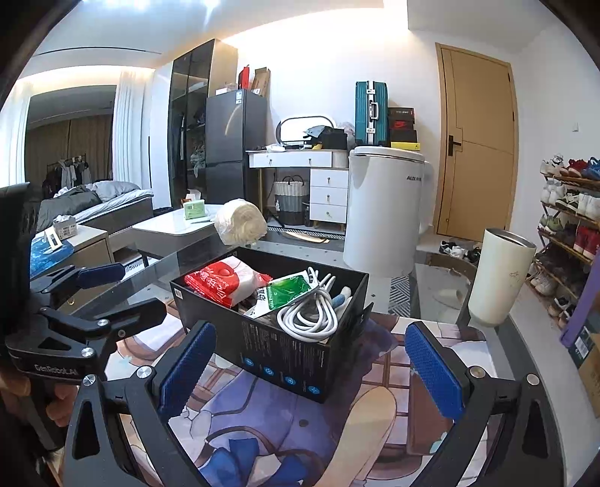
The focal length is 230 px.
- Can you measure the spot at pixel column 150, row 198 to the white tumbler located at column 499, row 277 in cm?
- About 222.4 cm, straight-line.
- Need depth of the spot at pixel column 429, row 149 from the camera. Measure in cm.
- That's 190.5 cm.
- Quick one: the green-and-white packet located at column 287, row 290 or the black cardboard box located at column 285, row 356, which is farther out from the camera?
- The green-and-white packet is farther.
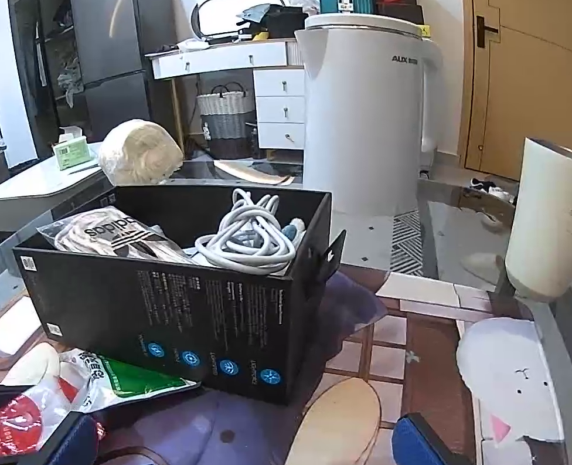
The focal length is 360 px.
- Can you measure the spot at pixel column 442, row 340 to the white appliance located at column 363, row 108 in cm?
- About 24.1 cm, straight-line.
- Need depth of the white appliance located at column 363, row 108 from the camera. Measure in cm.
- That's 35.5 cm.
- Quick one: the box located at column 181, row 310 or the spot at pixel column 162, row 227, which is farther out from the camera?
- The spot at pixel column 162, row 227 is farther.
